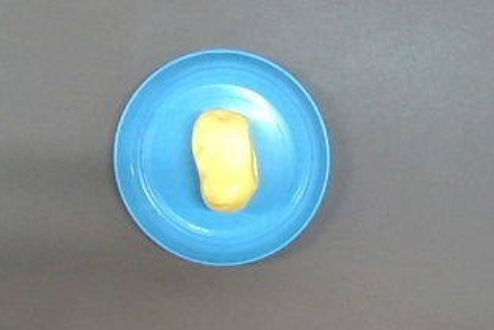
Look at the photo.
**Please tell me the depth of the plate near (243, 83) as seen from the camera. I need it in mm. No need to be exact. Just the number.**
547

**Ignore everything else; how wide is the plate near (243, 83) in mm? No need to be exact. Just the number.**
195

